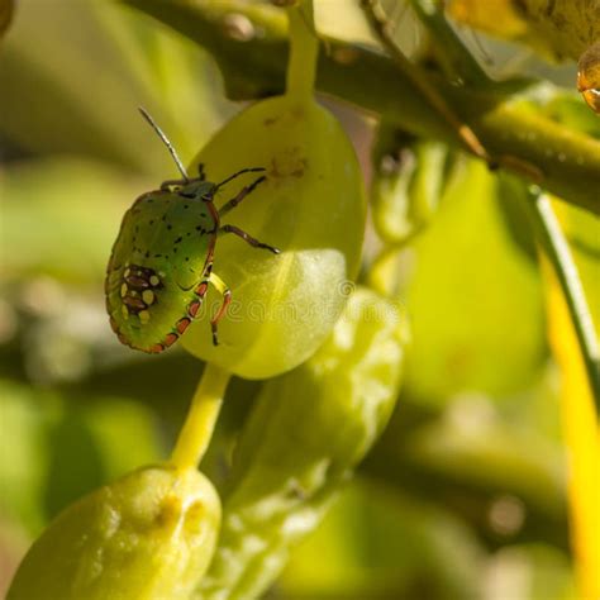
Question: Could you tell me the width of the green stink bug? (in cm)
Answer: about 0.8 cm

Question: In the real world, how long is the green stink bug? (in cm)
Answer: about 1.2 cm

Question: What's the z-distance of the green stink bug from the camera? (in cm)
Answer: about 12.9 cm

